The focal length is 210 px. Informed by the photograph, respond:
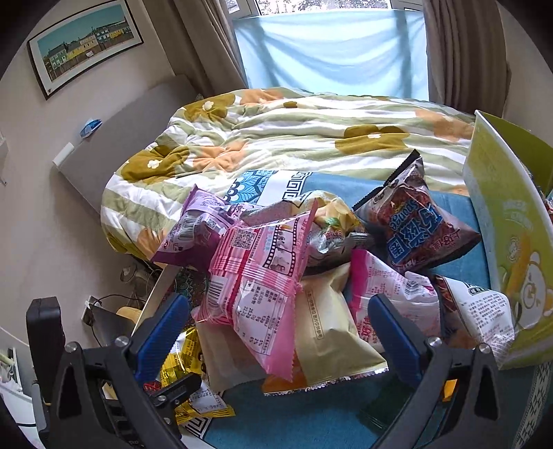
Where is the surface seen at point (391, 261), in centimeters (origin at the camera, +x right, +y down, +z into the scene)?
(10.6, 2.6, 17.8)

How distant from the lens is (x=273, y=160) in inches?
27.68

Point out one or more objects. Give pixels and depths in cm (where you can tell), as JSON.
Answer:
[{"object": "snack packets", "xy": [263, 276], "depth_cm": 12.6}, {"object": "box", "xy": [505, 242]}, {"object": "bed", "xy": [311, 131], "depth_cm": 76.6}]

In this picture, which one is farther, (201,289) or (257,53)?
(257,53)

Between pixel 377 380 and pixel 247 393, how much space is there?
124 millimetres

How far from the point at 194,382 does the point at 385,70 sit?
5.265 feet

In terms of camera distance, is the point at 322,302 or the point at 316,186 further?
the point at 316,186

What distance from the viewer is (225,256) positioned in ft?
0.470

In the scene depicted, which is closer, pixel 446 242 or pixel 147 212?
pixel 446 242

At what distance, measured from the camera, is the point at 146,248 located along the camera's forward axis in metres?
0.709

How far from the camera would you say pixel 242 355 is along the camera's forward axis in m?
0.156

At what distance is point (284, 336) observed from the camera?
0.111 m

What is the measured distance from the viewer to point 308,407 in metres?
0.143

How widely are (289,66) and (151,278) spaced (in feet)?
5.228

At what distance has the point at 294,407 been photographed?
145mm

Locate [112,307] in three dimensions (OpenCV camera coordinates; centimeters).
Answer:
(-95.5, 42.2, 89.2)

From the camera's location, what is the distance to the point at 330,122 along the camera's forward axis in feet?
2.476

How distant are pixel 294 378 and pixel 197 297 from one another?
0.160 metres
